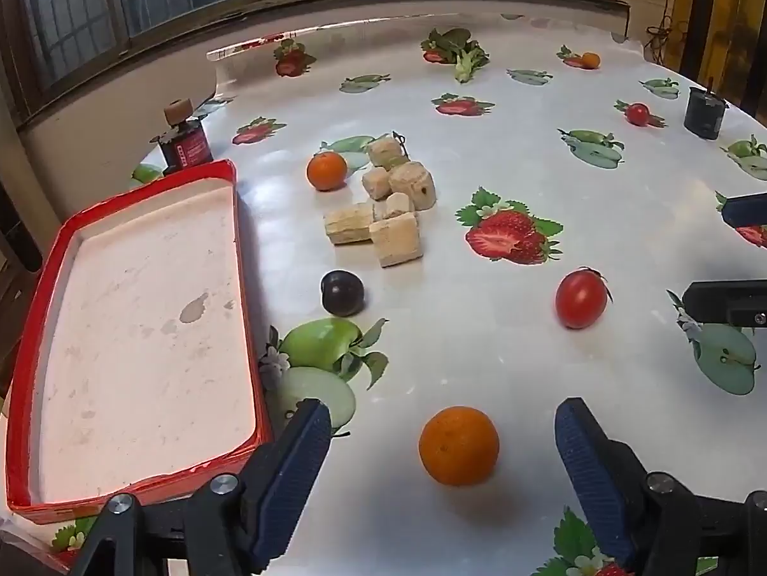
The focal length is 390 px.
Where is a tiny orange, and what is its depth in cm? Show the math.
Location: (459, 446)
Edge pixels: (418, 449), (499, 442)
Apparent size = √((499 - 418)² + (449 - 442)²) = 81 px
Actual size ≈ 3.5 cm
Depth = focal length × actual size / apparent size = 390 × 3.5 / 81 = 16.9 cm
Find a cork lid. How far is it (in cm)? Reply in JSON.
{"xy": [176, 112], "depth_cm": 32.1}
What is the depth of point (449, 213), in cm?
30.3
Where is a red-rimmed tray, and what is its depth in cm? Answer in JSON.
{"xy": [144, 417], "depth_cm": 17.9}
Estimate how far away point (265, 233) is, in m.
0.29
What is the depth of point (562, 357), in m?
0.22
